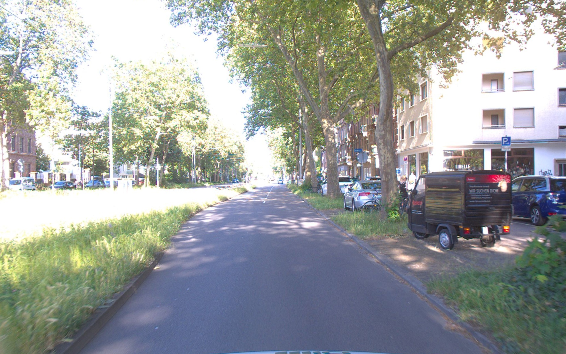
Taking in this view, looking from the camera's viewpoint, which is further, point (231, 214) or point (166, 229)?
point (231, 214)

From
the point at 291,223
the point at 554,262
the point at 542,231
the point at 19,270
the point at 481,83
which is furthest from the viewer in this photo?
the point at 481,83

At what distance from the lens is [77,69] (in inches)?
1969

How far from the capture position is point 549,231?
534cm

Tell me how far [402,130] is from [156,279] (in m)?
47.7

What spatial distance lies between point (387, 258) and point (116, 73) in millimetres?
62068

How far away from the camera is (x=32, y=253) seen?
8.42 metres

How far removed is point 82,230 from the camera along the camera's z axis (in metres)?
10.2

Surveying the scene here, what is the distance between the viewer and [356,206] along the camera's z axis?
64.4 feet

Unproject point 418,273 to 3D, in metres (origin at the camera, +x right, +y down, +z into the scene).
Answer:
(2.02, 1.45, 7.33)

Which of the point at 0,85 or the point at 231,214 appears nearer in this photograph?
the point at 231,214

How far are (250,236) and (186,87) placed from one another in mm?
56826

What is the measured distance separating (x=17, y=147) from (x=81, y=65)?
29.6 meters

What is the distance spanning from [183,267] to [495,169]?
5870 mm

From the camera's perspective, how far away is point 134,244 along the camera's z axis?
7968 mm

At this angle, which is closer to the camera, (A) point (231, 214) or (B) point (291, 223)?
(B) point (291, 223)

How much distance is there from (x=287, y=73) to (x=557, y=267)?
4147cm

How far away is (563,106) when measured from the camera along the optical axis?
127 ft

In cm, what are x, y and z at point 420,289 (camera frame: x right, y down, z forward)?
(183, 151, 653)

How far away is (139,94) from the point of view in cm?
6294

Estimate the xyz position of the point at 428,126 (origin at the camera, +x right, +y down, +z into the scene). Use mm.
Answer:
(12546, -4094, 42488)

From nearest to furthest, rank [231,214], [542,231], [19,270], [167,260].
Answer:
[542,231] < [19,270] < [167,260] < [231,214]

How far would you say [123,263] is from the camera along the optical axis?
672 centimetres
